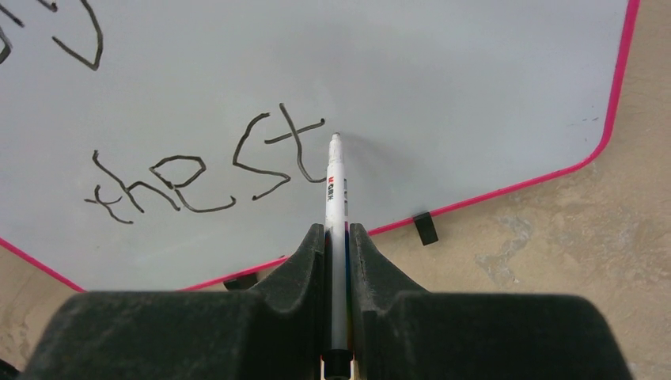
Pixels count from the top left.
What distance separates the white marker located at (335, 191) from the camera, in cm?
16.1
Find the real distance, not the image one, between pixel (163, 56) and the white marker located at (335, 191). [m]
0.107
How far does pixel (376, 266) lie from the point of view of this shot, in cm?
9.6
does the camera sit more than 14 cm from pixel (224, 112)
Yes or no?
Yes.
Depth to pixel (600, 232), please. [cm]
26.4
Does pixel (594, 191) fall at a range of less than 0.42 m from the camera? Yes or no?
Yes.
